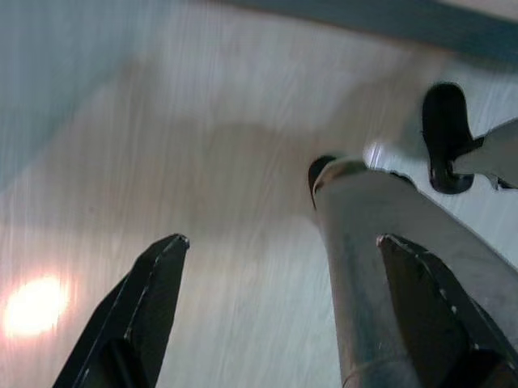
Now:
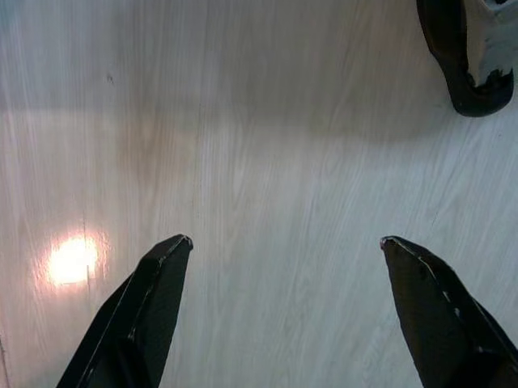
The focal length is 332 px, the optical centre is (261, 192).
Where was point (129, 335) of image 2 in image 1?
on the gripper
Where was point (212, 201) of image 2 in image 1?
hidden
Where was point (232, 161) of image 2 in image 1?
hidden
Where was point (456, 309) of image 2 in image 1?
on the gripper
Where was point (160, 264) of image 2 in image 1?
on the gripper
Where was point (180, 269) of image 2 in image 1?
on the gripper
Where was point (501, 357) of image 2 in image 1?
on the gripper
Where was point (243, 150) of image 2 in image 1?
hidden
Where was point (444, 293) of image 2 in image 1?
on the gripper
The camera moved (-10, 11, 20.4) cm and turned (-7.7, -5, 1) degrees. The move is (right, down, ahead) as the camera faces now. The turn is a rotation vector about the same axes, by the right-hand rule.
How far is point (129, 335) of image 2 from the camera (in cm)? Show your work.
In image 1: it moves with the camera, so can't triangulate
Depth by eye ≈ 6.6 cm
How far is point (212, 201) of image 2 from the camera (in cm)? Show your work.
In image 1: hidden, so can't triangulate
Depth by eye ≈ 40.8 cm
